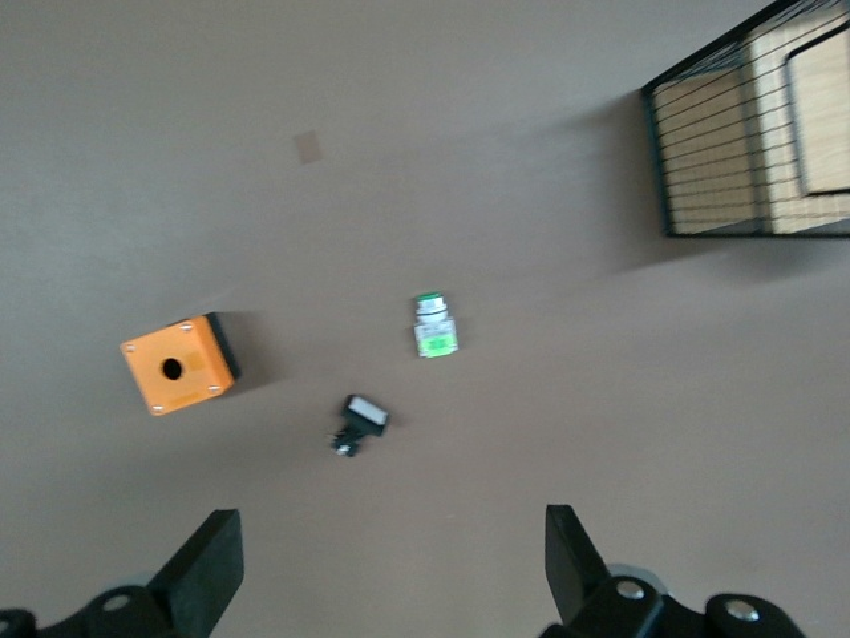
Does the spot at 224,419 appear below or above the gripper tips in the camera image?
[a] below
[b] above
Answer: [b] above
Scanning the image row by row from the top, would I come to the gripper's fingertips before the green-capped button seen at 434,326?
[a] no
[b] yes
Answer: [a] no
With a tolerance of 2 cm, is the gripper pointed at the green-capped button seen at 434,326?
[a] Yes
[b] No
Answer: [b] No
